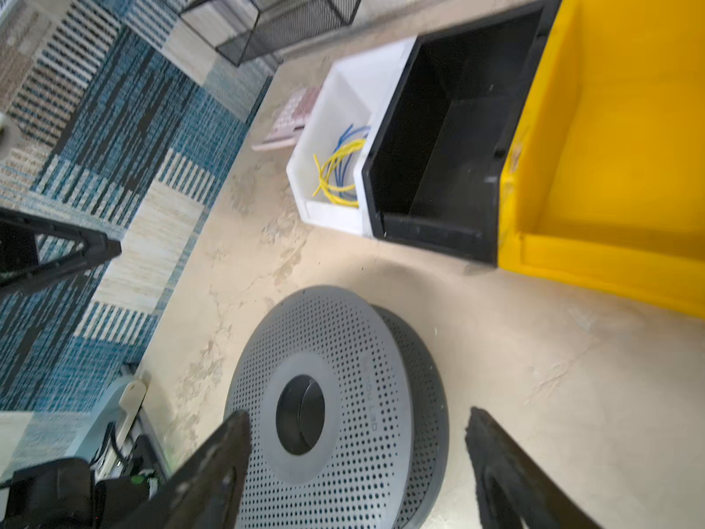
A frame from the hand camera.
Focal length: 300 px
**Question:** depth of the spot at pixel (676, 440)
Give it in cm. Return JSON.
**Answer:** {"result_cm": 16.1}

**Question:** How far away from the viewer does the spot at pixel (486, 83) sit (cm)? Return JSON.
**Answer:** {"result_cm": 28.8}

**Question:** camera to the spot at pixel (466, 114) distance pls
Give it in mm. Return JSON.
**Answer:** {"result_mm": 314}

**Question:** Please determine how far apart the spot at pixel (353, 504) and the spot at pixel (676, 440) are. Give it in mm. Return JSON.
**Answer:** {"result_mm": 187}

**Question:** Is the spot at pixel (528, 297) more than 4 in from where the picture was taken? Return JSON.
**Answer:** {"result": true}

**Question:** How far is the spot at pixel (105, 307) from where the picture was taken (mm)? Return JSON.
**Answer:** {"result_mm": 614}

